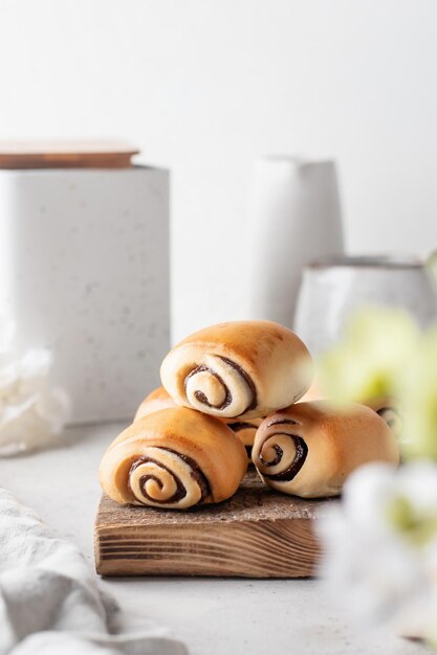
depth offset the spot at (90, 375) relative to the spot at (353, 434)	38.4 centimetres
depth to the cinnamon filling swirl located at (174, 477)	93.5 centimetres
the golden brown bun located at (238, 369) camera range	95.1 centimetres
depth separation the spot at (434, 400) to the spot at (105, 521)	39.9 centimetres
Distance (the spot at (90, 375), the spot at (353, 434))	43.4 centimetres
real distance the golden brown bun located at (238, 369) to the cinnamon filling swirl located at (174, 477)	8.0 centimetres
